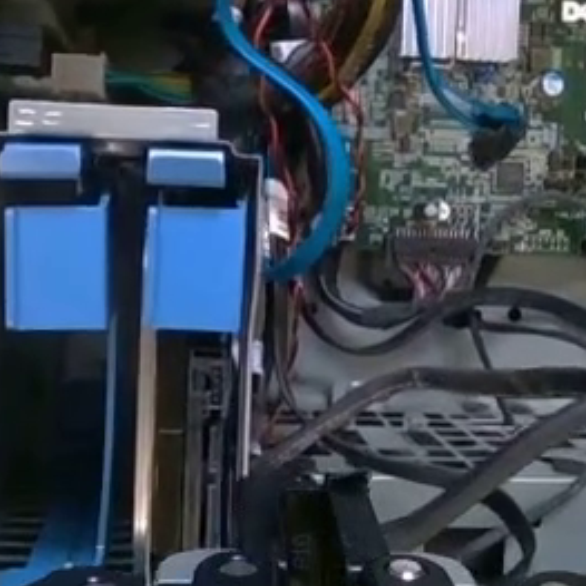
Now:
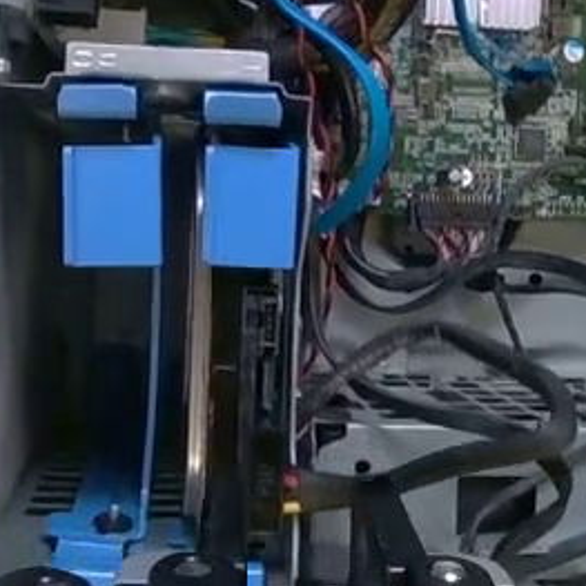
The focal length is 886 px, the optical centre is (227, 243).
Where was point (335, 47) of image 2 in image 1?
[294, 95]
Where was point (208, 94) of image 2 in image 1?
[152, 154]
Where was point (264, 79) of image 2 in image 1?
[212, 136]
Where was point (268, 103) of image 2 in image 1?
[212, 164]
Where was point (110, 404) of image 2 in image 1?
[81, 440]
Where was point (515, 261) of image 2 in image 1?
[492, 299]
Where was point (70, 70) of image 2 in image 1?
[13, 129]
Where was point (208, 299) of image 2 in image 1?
[153, 362]
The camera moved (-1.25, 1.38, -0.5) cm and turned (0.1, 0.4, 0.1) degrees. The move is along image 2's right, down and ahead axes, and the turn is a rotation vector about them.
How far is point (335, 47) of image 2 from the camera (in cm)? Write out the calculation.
Match in image 1: (294, 95)
Lens distortion: small
With the camera's turn undone = (294, 95) rotated by (-0.1, -0.4, -0.1) degrees = (288, 97)
Parallax in y = 97 - 47 = 50 px
Pixels from centre = 97 - 243 = -146 px
Depth = (focal length * move down - pixels from centre * move ahead) / parallax = (886 * 1.38 - (-146) * (-0.5)) / 50 = (1222.68 - 73) / 50 = 1149.68 / 50 = 23.0 cm
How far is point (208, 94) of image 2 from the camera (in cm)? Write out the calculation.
Match in image 1: (152, 154)
Lens distortion: small
With the camera's turn undone = (152, 154) rotated by (-0.1, -0.4, -0.1) degrees = (146, 156)
Parallax in x = 146 - 208 = -62 px
Pixels from centre = 146 - 227 = -81 px
Depth = (focal length * move right - pixels from centre * move ahead) / parallax = (886 * (-1.25) - (-81) * (-0.5)) / (-62) = (-1107.5 - 40.5) / (-62) = -1148 / (-62) = 18.5 cm
